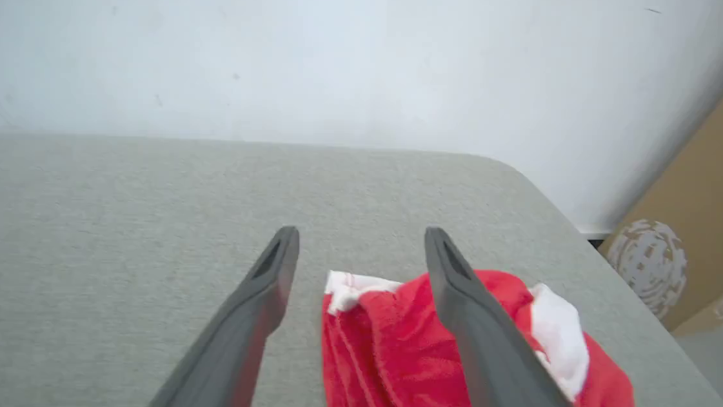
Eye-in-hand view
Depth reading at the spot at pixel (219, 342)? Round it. Its depth is about 7 cm.
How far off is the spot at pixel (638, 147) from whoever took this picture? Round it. Close to 70 cm.
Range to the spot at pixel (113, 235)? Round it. Depth: 26 cm.
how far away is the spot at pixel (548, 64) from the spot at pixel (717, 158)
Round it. Estimated: 38 cm.
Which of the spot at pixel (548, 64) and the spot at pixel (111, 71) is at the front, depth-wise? The spot at pixel (111, 71) is the nearer one.
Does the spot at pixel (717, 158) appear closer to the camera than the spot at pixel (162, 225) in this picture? Nope.
